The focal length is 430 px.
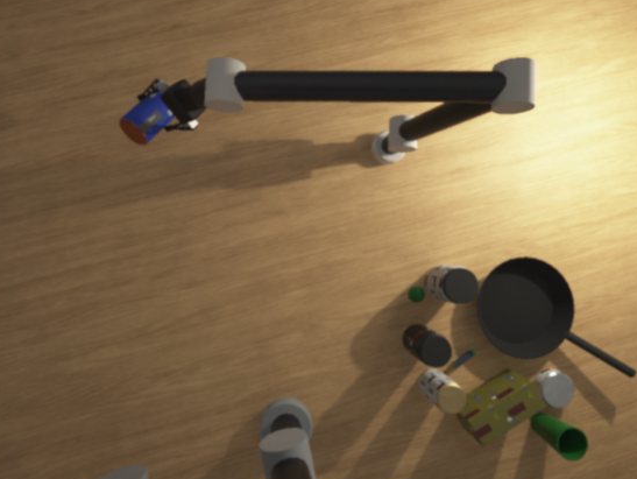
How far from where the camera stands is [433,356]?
3.006 feet

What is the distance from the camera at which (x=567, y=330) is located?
1.039 metres

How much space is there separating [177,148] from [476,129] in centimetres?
73.8

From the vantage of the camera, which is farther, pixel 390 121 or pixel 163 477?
pixel 163 477

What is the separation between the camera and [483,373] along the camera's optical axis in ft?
3.484

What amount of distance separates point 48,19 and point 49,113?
0.227 m

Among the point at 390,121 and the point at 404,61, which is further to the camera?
the point at 404,61

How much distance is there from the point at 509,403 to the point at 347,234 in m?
0.513

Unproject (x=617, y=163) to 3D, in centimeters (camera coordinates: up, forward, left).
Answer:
(19.5, 111.0, -76.4)

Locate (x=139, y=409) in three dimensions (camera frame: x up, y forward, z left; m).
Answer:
(-0.388, 0.981, 0.410)

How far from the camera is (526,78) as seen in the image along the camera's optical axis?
61.7 centimetres

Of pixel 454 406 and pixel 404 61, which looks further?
pixel 404 61

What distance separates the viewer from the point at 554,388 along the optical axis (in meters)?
1.041

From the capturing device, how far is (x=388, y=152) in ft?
3.278

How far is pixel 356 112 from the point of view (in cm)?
104.7

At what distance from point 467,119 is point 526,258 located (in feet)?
1.500

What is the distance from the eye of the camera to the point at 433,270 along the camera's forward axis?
102.0 cm
